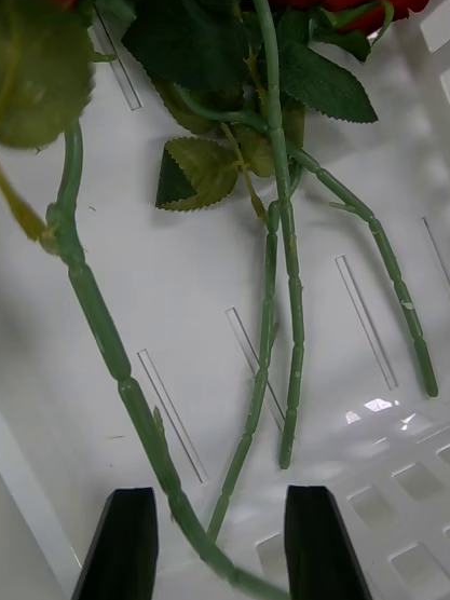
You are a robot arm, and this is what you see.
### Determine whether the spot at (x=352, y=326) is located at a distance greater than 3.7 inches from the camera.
yes

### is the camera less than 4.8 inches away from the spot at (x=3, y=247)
no

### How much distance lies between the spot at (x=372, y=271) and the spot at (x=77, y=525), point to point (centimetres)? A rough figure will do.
Approximately 18 centimetres.

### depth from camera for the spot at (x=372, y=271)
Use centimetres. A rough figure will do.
Somewhere near 21 centimetres.

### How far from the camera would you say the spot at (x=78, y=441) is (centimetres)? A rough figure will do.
Around 20 centimetres.

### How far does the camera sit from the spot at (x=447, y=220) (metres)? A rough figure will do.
0.21 metres from the camera.

